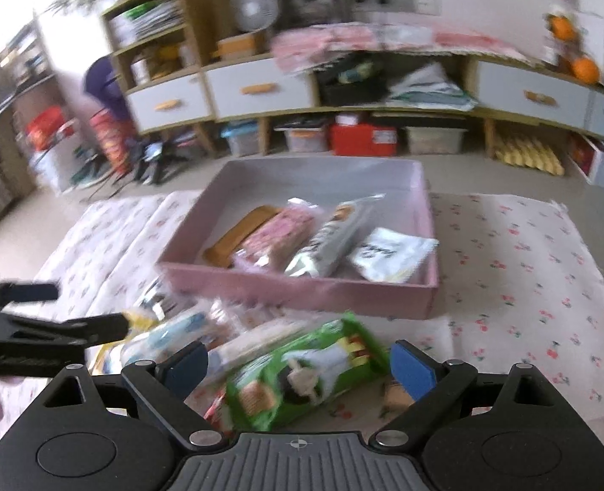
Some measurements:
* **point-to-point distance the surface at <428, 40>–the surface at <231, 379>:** 101.6 cm.
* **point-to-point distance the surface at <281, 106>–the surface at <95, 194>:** 100.2 cm.
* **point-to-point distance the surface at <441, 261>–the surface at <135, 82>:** 131.5 cm.
